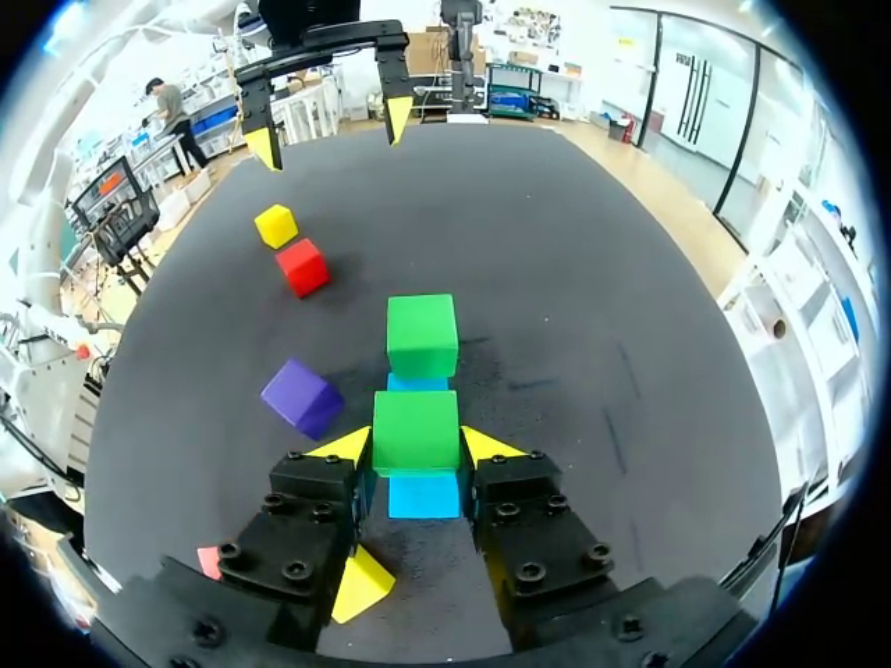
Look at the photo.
Q1. depth of the yellow cube @ (276, 226)
(A) 41.0 in
(B) 20.0 in
(C) 9.8 in
A1. (C) 9.8 in

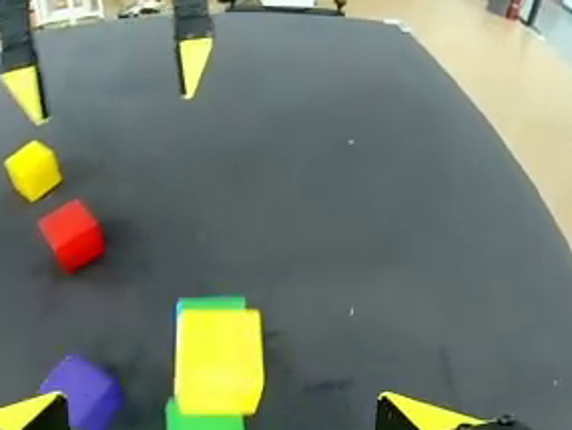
Q2. depth of the red cube @ (71, 230)
(A) 1.6 in
(B) 5.5 in
(C) 10.1 in
(D) 3.0 in
A2. (C) 10.1 in

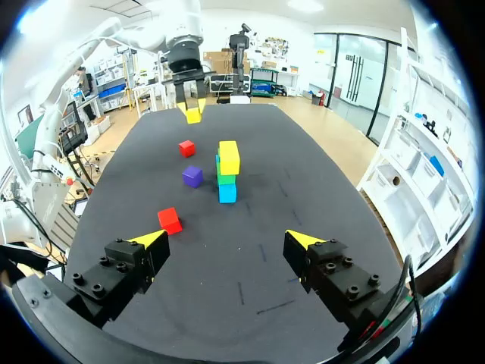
Q3. depth of the yellow cube @ (228, 148)
(A) 6.5 in
(B) 10.8 in
A3. (B) 10.8 in

